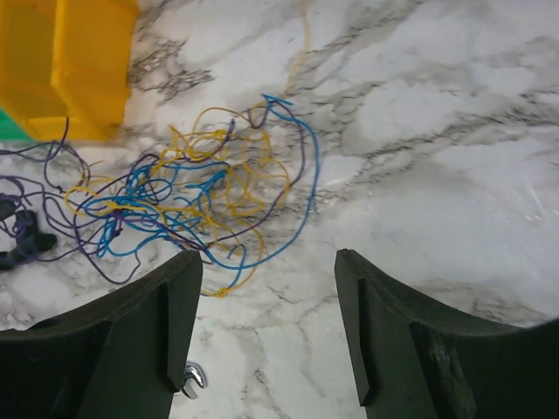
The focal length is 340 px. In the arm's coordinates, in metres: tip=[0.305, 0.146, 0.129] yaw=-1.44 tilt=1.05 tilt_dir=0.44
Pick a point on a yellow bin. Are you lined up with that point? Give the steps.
Yellow bin: at (65, 48)
Going straight down, the gripper lands at: (347, 251)
Error right in the image ≈ -0.224 m
Error up in the image ≈ 0.179 m
Image right, in the arm's axes = (cos(yaw), sin(yaw)) = (cos(-1.44), sin(-1.44)) = (0.130, -0.991)
Image up, in the arm's axes = (-sin(yaw), cos(yaw)) = (0.991, 0.130)
Move = error right * image right + error up * image up = -0.224 * (0.130, -0.991) + 0.179 * (0.991, 0.130) = (0.148, 0.245) m
Target = tip + move = (0.305, 0.146) + (0.148, 0.245) = (0.453, 0.391) m
Length of the move = sqrt(0.148^2 + 0.245^2) = 0.286 m
Lined up (within 0.02 m)? 0.286 >= 0.02, so no
